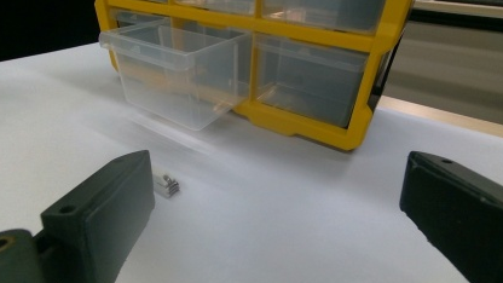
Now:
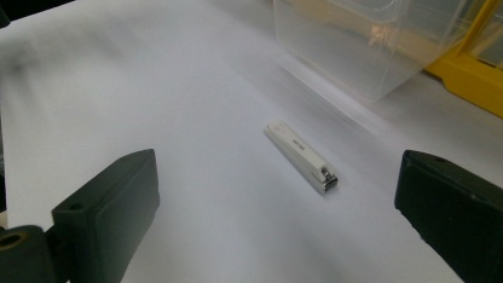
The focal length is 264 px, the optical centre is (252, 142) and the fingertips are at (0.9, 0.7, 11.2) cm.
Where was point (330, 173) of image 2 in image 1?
[171, 179]
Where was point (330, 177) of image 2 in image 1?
[172, 182]
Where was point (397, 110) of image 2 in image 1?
[221, 139]
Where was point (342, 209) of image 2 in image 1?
[184, 204]
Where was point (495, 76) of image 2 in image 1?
[272, 110]
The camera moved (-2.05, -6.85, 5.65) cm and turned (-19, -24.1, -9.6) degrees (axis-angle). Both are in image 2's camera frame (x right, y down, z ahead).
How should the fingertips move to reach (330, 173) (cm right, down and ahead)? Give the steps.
In image 1: (171, 179)
Lens distortion: small
Without the rotation = (171, 179) rotated by (19, 24.1, 9.6) degrees = (287, 85)
Shift in y = 85 - 173 = -88 px
Pixels from centre = 85 - 142 = -57 px
Depth = (focal length × move down - pixels from centre × move ahead) / shift = (264 × (-6.85) - (-57) × 5.65) / (-88) = (-1808.4 - (-322.05)) / (-88) = -1486.35 / (-88) = 16.9 cm
Right of the camera = (x - centre x) × depth / focal length = (330 - 252) × 16.9 / 264 = 5.0 cm
Down from the camera = (y - centre y) × depth / focal length = (173 - 142) × 16.9 / 264 = 2.0 cm
Offset = (right, down, depth) - fingertips = (5.0, 2.0, 16.9) - (0.9, 0.7, 11.2) = (4.1, 1.3, 5.7) cm
Would the fingertips close on that exact spot? no
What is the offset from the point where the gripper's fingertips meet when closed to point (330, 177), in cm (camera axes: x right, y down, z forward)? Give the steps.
In image 1: (172, 182)
Lens distortion: small
Without the rotation = (172, 182) rotated by (19, 24.1, 9.6) degrees = (288, 89)
Shift in y = 89 - 177 = -88 px
Pixels from centre = 89 - 142 = -53 px
Depth = (focal length × move down - pixels from centre × move ahead) / shift = (264 × (-6.85) - (-53) × 5.65) / (-88) = (-1808.4 - (-299.45)) / (-88) = -1508.95 / (-88) = 17.1 cm
Right of the camera = (x - centre x) × depth / focal length = (330 - 252) × 17.1 / 264 = 5.1 cm
Down from the camera = (y - centre y) × depth / focal length = (177 - 142) × 17.1 / 264 = 2.3 cm
Offset = (right, down, depth) - fingertips = (5.1, 2.3, 17.1) - (0.9, 0.7, 11.2) = (4.2, 1.6, 5.9) cm
Would the fingertips close on that exact spot? no
